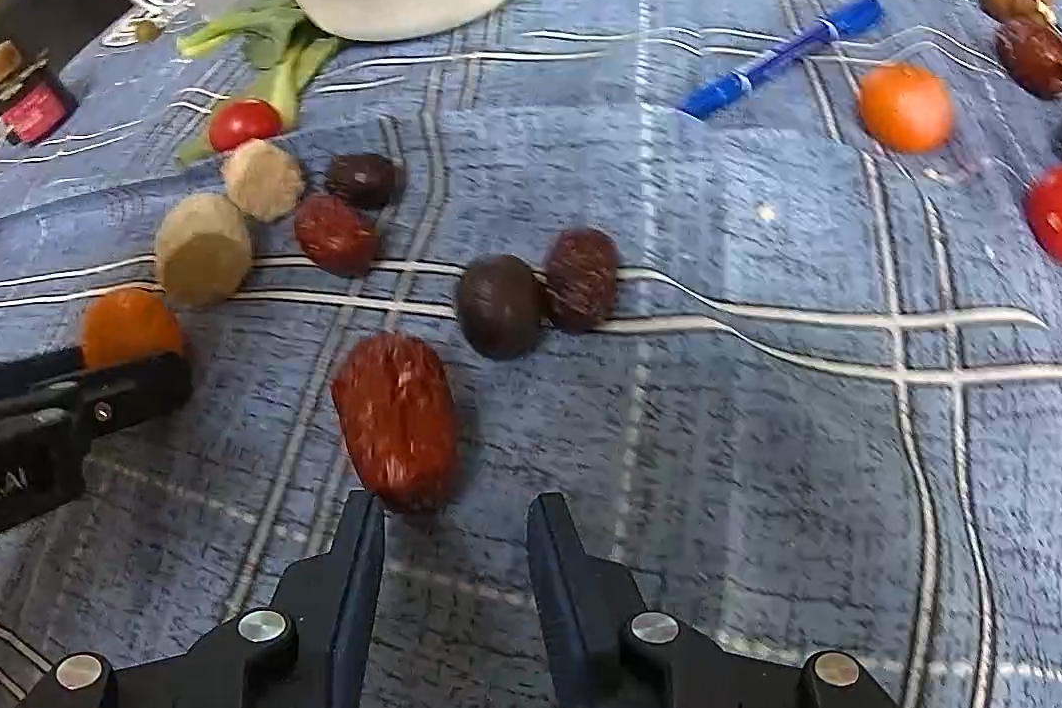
### From the camera's angle, does the orange seen at (906, 108) head right if it's pushed away from the wrinkled red date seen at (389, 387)?
yes

### Tallying items from right to left across the image, does the orange seen at (906, 108) get tallied before the wrinkled red date?
yes

